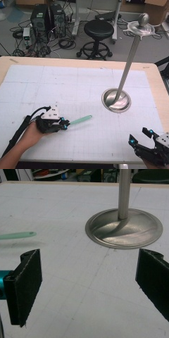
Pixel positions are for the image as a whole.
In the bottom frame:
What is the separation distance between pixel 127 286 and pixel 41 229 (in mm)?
220

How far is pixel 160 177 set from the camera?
3.612 ft

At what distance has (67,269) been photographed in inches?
9.43

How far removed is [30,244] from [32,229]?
5.7 centimetres

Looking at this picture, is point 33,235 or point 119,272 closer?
point 119,272

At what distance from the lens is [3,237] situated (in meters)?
0.288

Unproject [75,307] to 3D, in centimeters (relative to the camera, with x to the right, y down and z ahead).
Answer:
(-1.1, 6.8, 19.0)

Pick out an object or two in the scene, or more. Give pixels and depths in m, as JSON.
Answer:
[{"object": "handle", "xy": [10, 235], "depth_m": 0.287}]

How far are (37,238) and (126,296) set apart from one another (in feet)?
0.680

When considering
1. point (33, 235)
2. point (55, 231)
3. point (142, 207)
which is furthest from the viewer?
point (142, 207)

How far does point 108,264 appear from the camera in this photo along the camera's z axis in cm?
24.1

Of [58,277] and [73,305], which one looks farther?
[58,277]

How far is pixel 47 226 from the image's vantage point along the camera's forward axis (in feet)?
1.132

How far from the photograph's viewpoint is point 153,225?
0.296m

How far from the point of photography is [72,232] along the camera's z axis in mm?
317

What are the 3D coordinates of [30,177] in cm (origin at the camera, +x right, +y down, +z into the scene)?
(-92.2, -129.0, 250.4)

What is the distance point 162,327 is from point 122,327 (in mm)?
42

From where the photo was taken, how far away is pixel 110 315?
180 millimetres
